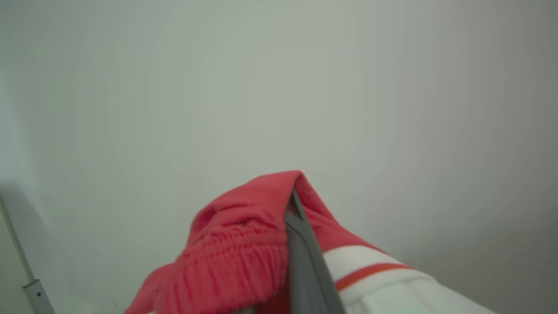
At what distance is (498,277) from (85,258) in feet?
4.249

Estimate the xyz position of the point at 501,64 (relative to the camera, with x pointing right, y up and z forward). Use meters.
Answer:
(0.586, 0.287, 0.515)

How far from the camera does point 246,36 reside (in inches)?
23.30

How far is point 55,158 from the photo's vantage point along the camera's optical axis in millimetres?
624

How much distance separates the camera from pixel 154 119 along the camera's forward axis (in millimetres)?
671

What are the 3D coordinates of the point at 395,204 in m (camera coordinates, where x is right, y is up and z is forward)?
(0.349, -0.089, 0.626)

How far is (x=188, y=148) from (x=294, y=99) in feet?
1.189

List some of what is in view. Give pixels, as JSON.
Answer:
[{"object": "clothing", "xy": [244, 252]}]

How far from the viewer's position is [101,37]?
64.0cm

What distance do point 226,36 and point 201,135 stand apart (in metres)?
0.292

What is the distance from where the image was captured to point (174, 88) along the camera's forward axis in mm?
645

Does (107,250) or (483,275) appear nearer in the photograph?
(483,275)

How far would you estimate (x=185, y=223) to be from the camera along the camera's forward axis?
2.368 feet

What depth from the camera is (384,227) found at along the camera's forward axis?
2.111 ft

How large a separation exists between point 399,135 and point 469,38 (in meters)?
0.297

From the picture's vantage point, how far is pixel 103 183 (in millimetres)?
639

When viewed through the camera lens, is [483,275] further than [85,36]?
No
